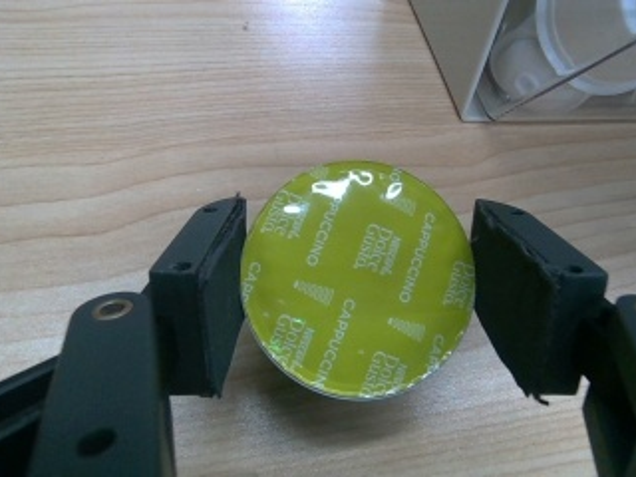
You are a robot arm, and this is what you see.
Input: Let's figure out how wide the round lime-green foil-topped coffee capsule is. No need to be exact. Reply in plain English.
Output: The span of the round lime-green foil-topped coffee capsule from edge to edge is 2 inches.
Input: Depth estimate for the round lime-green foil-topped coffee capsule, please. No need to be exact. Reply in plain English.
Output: The distance from the camera to the round lime-green foil-topped coffee capsule is 3 inches.
